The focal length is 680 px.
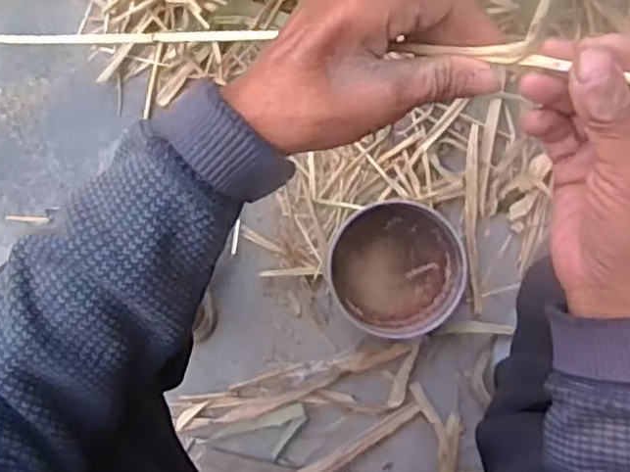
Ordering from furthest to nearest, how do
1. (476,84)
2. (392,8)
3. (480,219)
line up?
(480,219), (476,84), (392,8)

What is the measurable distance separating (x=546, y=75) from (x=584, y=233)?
0.078 meters

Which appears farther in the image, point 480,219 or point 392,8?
point 480,219

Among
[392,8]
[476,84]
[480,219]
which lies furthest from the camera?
[480,219]

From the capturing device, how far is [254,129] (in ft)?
1.010

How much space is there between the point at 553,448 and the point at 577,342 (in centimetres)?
5.7

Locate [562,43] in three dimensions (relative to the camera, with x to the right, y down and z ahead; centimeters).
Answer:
(11.7, -9.1, 32.7)

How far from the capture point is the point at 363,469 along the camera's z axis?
2.888 ft

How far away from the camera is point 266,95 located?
310 millimetres

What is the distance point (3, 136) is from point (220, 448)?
1.658 ft

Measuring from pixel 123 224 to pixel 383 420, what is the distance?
0.640 m

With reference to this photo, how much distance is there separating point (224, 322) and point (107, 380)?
0.564 meters

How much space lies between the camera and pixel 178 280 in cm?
33.5

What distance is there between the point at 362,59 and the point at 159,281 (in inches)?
5.62

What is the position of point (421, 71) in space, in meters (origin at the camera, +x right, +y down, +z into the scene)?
(0.051, -0.078, 0.326)

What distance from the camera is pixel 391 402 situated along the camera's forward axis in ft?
2.884

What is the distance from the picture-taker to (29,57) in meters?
0.878

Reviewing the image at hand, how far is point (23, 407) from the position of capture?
0.319 metres

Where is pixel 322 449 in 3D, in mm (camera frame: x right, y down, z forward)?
(10, 275, 873)

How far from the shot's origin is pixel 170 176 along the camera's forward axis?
1.018 ft

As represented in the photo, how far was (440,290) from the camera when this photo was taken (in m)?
0.846

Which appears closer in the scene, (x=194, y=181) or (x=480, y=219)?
(x=194, y=181)
